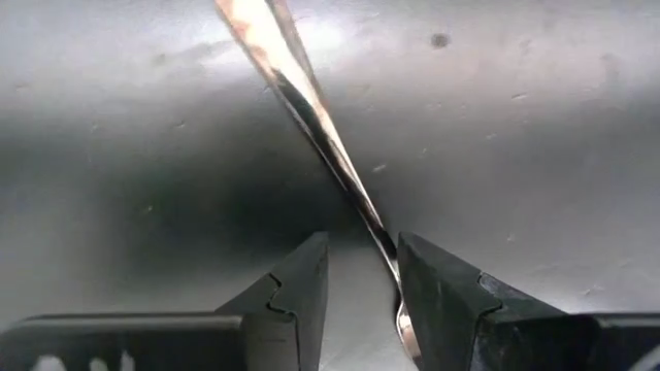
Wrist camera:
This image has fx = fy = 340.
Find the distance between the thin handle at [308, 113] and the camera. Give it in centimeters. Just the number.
10.1
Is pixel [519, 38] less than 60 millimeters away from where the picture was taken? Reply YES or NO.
NO
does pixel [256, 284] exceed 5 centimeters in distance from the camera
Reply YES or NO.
YES
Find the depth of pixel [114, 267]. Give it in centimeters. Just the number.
10.3
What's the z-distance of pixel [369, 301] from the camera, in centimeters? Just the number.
12.3
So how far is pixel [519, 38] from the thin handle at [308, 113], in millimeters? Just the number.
72
